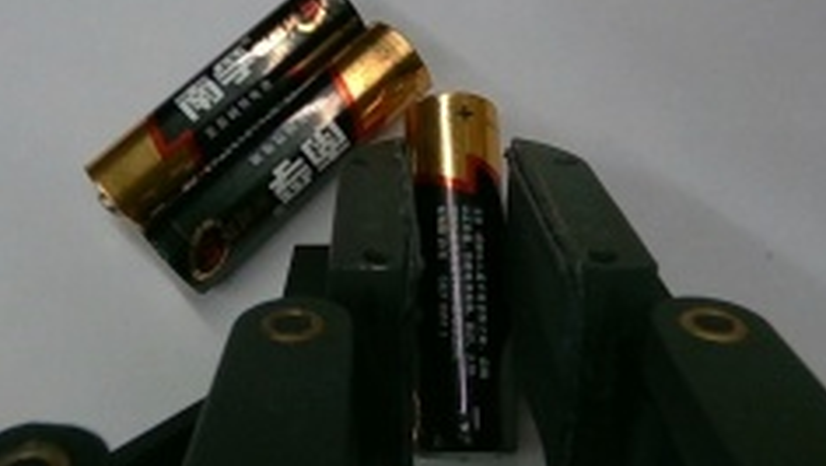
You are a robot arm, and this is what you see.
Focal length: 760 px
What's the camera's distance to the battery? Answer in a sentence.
The camera sees the battery at a depth of 0.089 meters.
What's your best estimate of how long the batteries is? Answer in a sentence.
Tip to tip, the batteries measure about 0.048 meters.
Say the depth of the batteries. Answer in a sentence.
The distance between the camera and the batteries comes out to 0.115 meters.
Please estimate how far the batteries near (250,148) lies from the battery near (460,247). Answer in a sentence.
Going straight from the batteries to the battery covers 0.041 meters.
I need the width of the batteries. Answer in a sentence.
The batteries are roughly 0.011 meters across.
